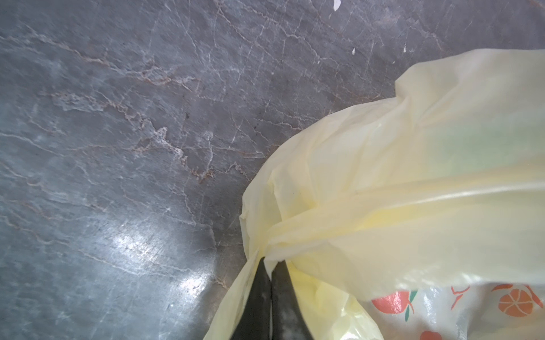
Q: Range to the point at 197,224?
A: Around 12 cm
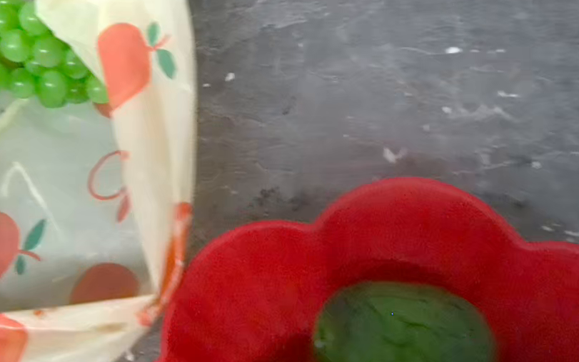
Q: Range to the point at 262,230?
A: Around 23 cm
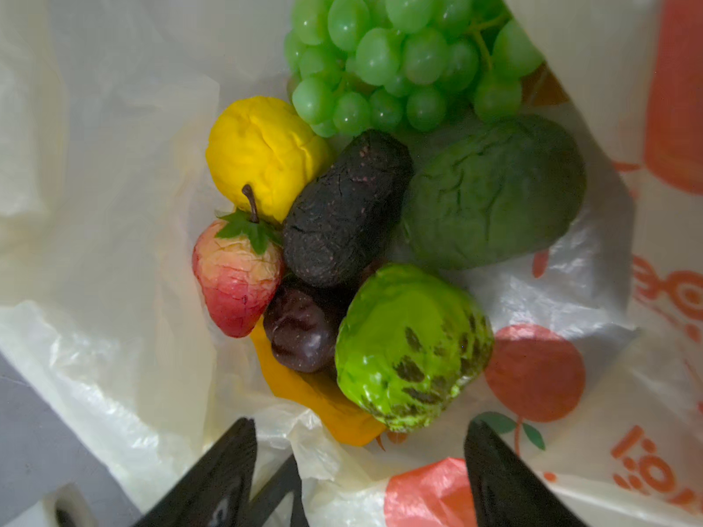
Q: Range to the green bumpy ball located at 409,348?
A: Around 12 cm
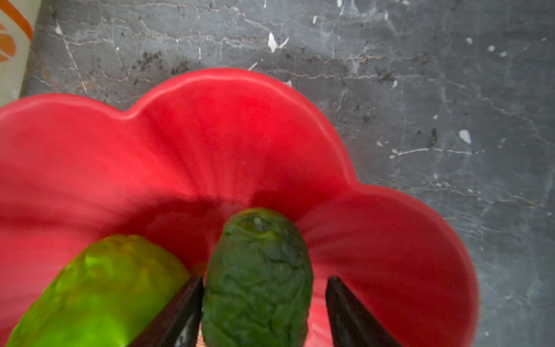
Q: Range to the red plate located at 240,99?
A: Around 7 cm
